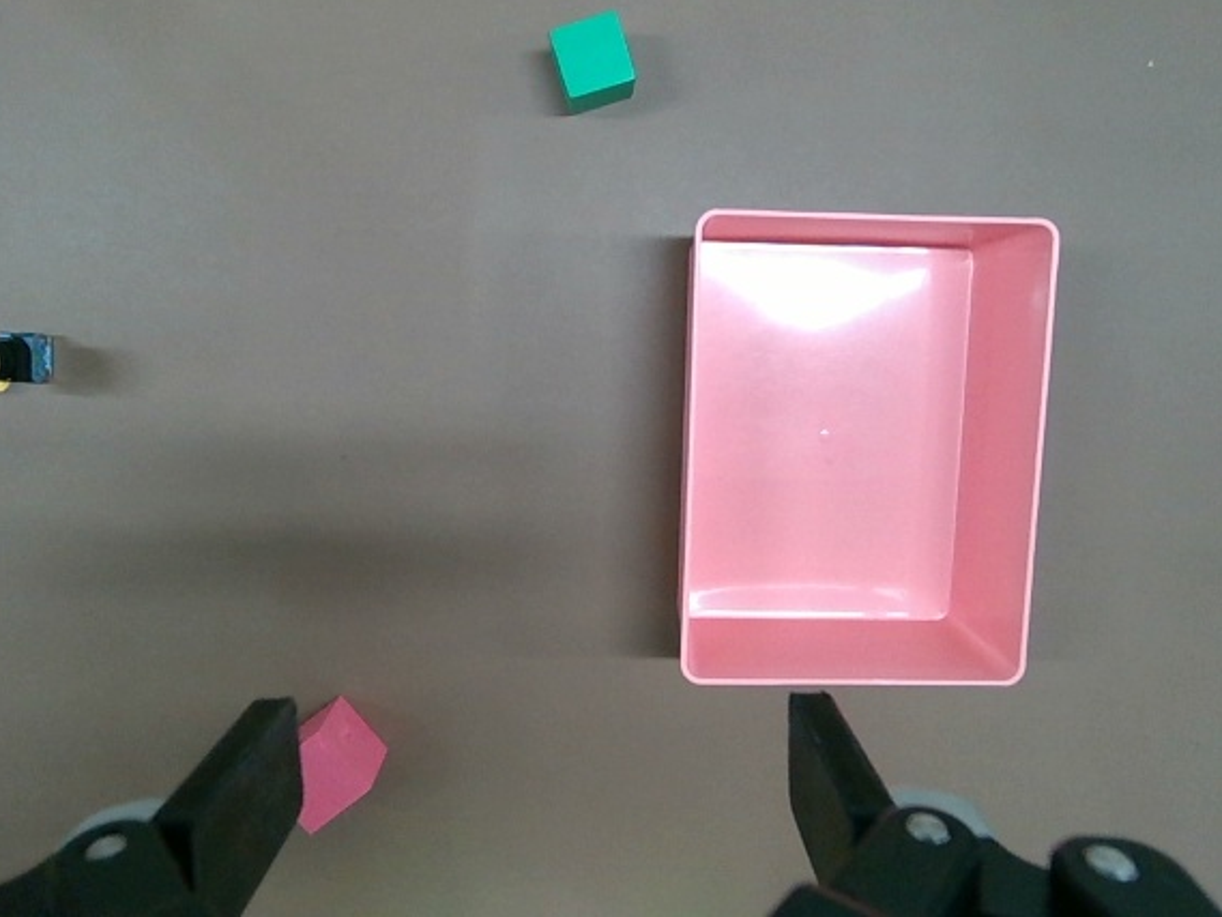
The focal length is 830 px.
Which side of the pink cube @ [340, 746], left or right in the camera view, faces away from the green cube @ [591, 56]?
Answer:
left
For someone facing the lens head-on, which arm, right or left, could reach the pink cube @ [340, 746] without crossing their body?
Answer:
right
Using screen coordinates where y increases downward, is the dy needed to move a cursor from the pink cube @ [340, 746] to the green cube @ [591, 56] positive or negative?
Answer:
negative
